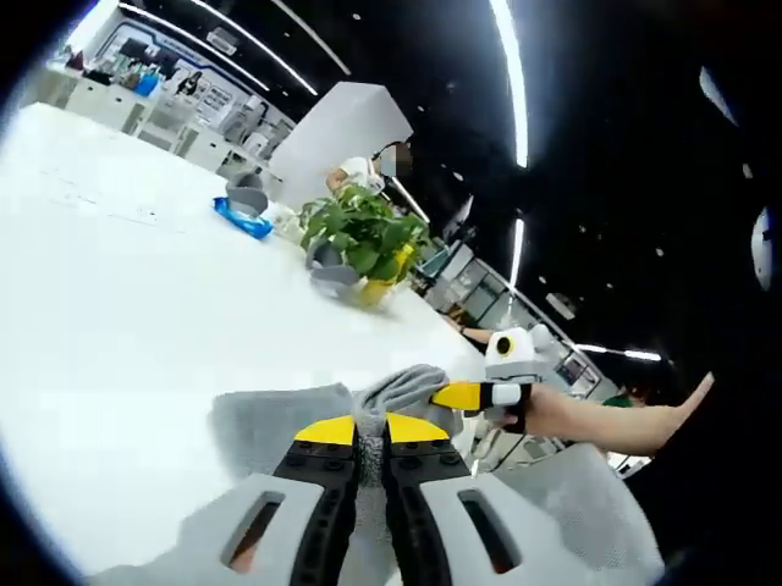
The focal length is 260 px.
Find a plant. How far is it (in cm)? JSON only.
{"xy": [357, 220], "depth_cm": 65.6}
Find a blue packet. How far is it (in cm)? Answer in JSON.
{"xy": [259, 226], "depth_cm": 57.3}
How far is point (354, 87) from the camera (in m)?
2.97
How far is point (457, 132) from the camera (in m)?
3.00
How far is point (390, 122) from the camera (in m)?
3.20
